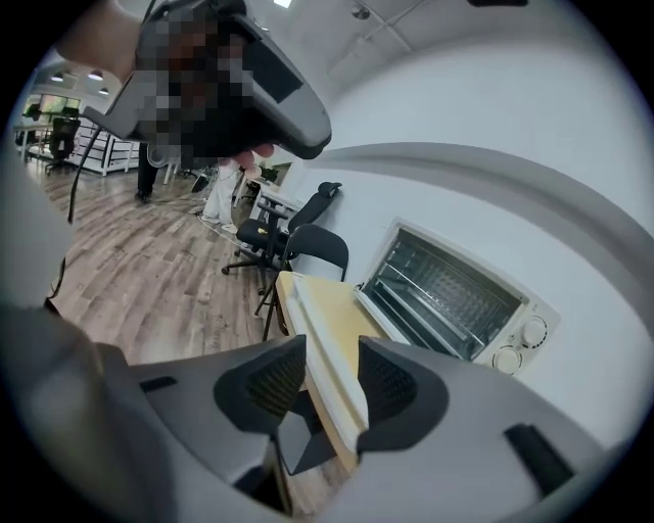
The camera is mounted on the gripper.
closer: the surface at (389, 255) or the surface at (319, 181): the surface at (389, 255)
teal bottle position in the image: no teal bottle in this image
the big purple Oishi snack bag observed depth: big purple Oishi snack bag not found
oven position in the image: (445, 295)
